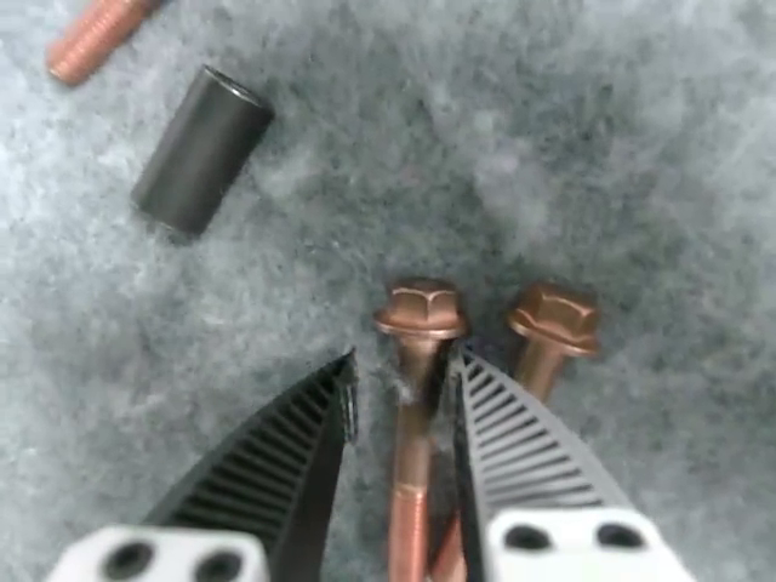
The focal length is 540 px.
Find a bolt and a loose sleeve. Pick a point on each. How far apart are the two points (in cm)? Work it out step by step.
Bolt: pixel (421, 318), depth ≈ 11.2 cm
Loose sleeve: pixel (200, 148), depth ≈ 11.7 cm
Offset across the image ≈ 5.9 cm
Depth offset = 11.7 − 11.2 = 0.5 cm
Total distance = √(offset across the image² + depth offset²) = √(5.9² + 0.5²) = 5.9 cm
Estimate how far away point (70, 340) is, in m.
0.14
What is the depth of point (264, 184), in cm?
12.9
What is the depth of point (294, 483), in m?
0.09
